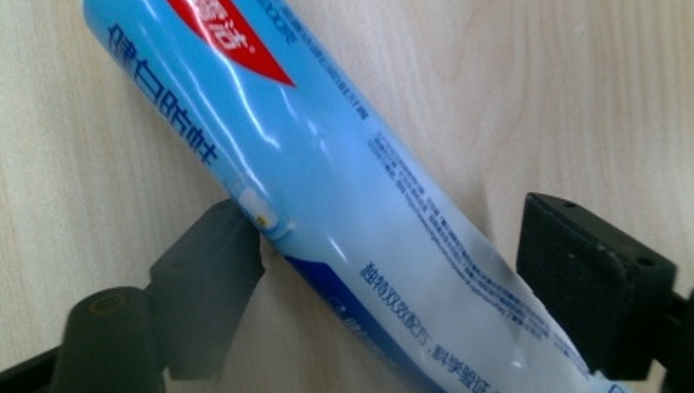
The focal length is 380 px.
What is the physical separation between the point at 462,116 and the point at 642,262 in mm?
67

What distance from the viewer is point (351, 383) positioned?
0.394 feet

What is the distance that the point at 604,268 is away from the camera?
0.214 feet

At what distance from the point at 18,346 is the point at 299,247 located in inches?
3.68

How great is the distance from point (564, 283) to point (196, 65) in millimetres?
83

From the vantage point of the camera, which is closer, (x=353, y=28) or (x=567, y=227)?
(x=567, y=227)

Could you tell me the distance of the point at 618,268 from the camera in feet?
0.205

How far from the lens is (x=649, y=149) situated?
0.407ft

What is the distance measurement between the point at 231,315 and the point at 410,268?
1.56 inches

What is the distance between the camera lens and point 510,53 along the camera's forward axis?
0.117 m

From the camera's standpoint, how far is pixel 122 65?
0.070m

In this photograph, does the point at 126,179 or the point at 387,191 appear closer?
the point at 387,191

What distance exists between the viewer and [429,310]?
0.076 m

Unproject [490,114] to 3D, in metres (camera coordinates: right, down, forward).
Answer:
(0.045, -0.026, 0.118)

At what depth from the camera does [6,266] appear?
0.342 feet

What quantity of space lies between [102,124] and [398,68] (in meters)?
0.085

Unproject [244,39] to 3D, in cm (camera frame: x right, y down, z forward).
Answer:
(-2.1, -3.2, 7.7)

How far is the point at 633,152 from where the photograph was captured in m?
0.123

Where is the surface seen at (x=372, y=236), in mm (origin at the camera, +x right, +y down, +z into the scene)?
(6, 9, 84)

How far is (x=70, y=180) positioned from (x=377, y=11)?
9.9 cm

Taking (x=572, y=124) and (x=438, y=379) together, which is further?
(x=572, y=124)
